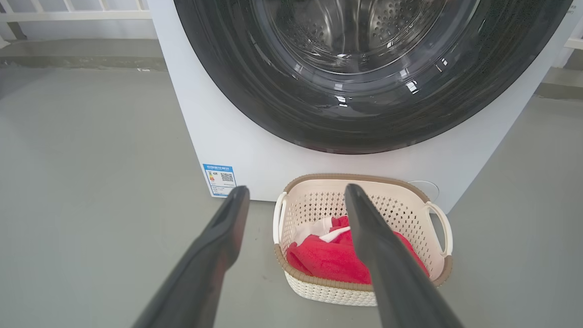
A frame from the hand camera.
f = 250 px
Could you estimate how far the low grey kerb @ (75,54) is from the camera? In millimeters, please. 1245 millimeters
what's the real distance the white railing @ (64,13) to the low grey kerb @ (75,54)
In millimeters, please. 185 millimeters
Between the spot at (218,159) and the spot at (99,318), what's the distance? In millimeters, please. 392 millimeters
